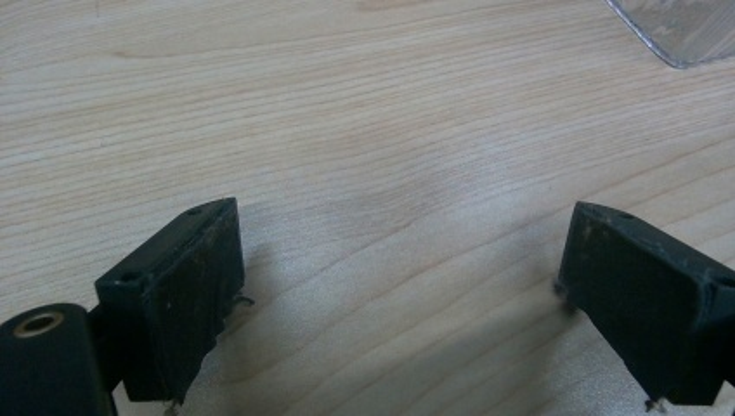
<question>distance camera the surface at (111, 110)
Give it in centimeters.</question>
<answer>Close to 13 cm.</answer>
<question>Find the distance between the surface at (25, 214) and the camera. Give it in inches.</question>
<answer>It's about 4 in away.</answer>
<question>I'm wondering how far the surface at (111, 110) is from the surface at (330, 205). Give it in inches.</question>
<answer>roughly 3 in</answer>
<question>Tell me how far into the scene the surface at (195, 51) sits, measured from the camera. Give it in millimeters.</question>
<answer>About 139 mm.</answer>
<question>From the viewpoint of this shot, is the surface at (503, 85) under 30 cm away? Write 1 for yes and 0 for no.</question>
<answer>1</answer>
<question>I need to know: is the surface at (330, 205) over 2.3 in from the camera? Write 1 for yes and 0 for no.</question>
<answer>1</answer>
